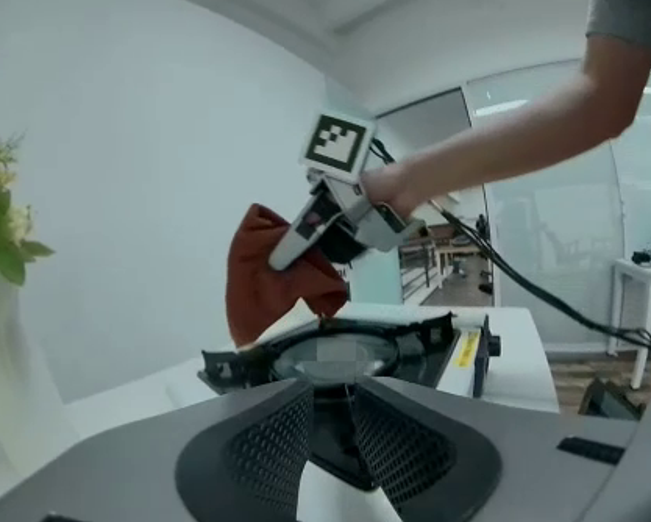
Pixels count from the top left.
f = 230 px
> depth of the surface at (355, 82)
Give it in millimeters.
2078 millimeters
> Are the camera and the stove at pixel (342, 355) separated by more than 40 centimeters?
No
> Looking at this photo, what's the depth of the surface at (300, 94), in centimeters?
141.3 centimeters
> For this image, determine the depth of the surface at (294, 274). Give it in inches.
10.9 inches
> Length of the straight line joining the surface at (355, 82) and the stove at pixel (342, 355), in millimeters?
2695 millimeters
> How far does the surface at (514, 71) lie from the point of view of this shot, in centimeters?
130.2 centimeters
